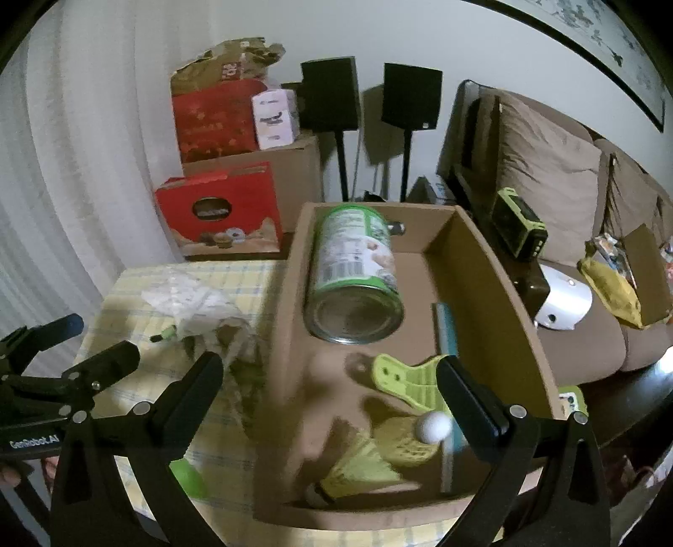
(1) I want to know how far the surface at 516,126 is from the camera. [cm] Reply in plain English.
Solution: The range from the camera to the surface at 516,126 is 53.3 cm.
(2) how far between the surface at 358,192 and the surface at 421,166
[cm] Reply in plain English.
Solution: Between the surface at 358,192 and the surface at 421,166, the distance is 29.4 cm.
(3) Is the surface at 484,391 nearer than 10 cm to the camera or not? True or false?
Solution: true
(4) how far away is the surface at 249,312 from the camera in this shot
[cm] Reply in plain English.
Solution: The distance from the camera to the surface at 249,312 is 33.4 cm.
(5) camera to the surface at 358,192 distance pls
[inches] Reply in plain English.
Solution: In this image, the depth of the surface at 358,192 is roughly 41.9 in.
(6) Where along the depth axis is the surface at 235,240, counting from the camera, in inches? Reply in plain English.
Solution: The surface at 235,240 sits 26.5 in from the camera.
